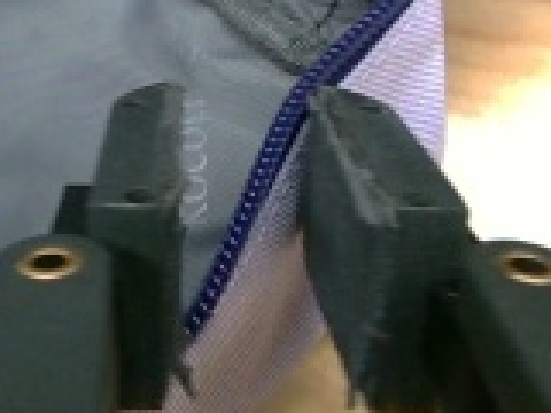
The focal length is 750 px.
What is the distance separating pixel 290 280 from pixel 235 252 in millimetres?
12

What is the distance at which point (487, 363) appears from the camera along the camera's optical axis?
0.07m

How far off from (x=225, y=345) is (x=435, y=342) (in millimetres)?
28

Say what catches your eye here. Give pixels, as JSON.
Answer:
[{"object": "blue zipper", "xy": [339, 56]}]

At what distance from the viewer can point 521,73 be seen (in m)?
0.15

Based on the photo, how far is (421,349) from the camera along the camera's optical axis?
0.08 m

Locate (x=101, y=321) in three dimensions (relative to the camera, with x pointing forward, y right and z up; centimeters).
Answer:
(6.3, -1.5, -1.0)

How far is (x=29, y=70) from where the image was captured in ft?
0.50

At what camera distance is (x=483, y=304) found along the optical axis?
0.07 m

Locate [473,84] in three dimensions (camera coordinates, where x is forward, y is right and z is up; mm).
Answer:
(148, 38, 24)

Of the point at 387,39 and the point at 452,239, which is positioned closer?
the point at 452,239

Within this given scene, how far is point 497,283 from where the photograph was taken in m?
0.07

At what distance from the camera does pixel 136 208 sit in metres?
0.07

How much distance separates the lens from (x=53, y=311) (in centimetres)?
6.4

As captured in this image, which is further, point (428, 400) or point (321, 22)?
point (321, 22)

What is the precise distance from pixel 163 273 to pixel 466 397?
0.099 ft

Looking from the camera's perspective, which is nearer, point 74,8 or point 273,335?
point 273,335

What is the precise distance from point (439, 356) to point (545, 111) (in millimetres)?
83
